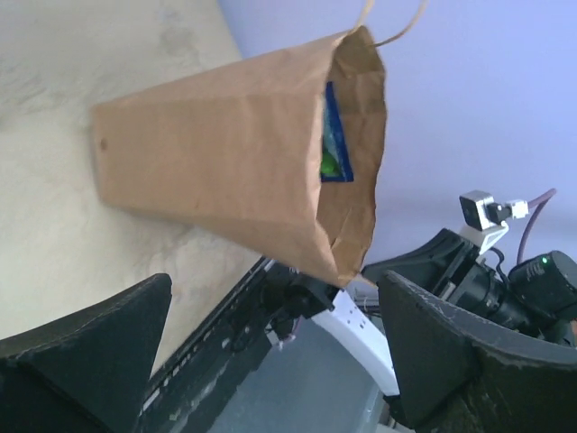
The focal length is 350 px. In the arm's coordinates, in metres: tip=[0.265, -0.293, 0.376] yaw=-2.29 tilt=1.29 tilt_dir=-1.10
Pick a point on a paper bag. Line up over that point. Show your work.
Paper bag: pixel (213, 149)
Going straight down, the gripper lands at: (5, 301)
Gap right in the picture: about 0.075 m
Gap up in the picture: about 0.133 m
Picture right, in the arm's axes = (cos(yaw), sin(yaw)) = (cos(-2.29), sin(-2.29)) = (-0.659, -0.752)
Picture up, in the arm's axes = (-sin(yaw), cos(yaw)) = (0.752, -0.659)
Move = gap right * picture right + gap up * picture up = 0.075 * (-0.659, -0.752) + 0.133 * (0.752, -0.659) = (0.051, -0.144) m
Goal = tip + move = (0.265, -0.293) + (0.051, -0.144) = (0.316, -0.437) m
Length of the move = sqrt(0.051^2 + (-0.144)^2) = 0.153 m
Lined up already (within 0.02 m)? 0.153 >= 0.02, so no
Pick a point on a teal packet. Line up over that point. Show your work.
Teal packet: pixel (335, 166)
Going straight down, the gripper lands at: (5, 301)
Gap right in the picture: about 0.293 m
Gap up in the picture: about 0.194 m
Picture right, in the arm's axes = (cos(yaw), sin(yaw)) = (cos(-2.29), sin(-2.29)) = (-0.659, -0.752)
Picture up, in the arm's axes = (-sin(yaw), cos(yaw)) = (0.752, -0.659)
Move = gap right * picture right + gap up * picture up = 0.293 * (-0.659, -0.752) + 0.194 * (0.752, -0.659) = (-0.047, -0.348) m
Goal = tip + move = (0.265, -0.293) + (-0.047, -0.348) = (0.218, -0.641) m
Length of the move = sqrt((-0.047)^2 + (-0.348)^2) = 0.351 m
Lined up already (within 0.02 m)? 0.351 >= 0.02, so no
